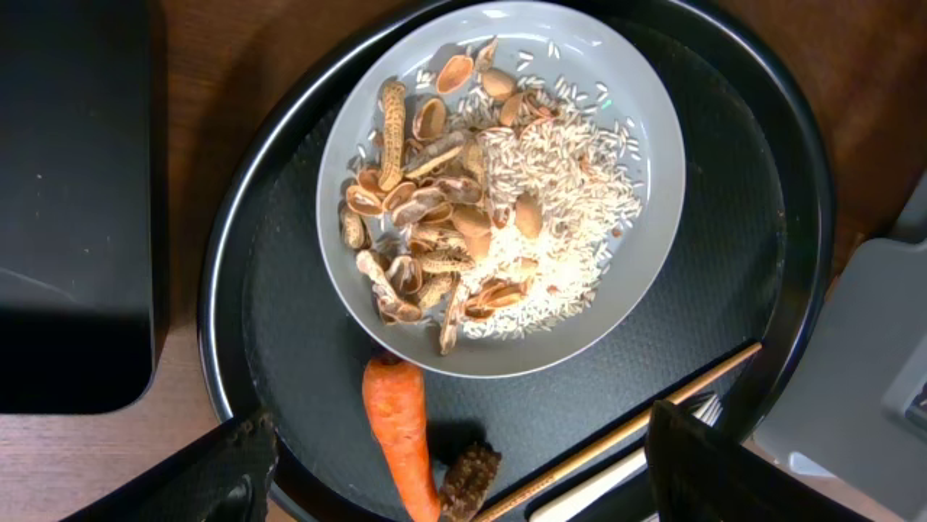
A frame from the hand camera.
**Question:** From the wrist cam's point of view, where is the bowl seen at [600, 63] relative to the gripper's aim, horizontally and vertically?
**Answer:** 6.5 cm to the right and 5.9 cm up, roughly.

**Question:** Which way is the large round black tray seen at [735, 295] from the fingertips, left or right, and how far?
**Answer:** 17.6 cm to the right, approximately.

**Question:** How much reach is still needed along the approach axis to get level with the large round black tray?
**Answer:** 19.2 cm more.

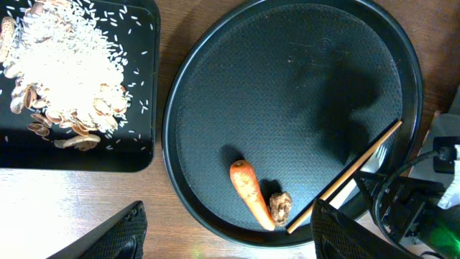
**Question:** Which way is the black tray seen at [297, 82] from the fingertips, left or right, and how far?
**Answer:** 8.7 cm to the right, approximately.

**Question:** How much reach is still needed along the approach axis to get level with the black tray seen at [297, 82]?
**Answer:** 22.8 cm more.

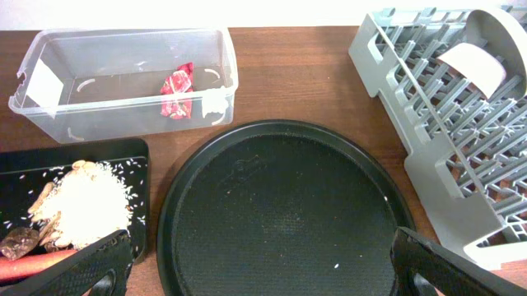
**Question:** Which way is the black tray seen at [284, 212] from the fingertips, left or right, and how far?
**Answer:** 3.0 cm to the right, approximately.

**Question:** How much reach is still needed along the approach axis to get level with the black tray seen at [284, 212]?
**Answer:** 24.5 cm more.

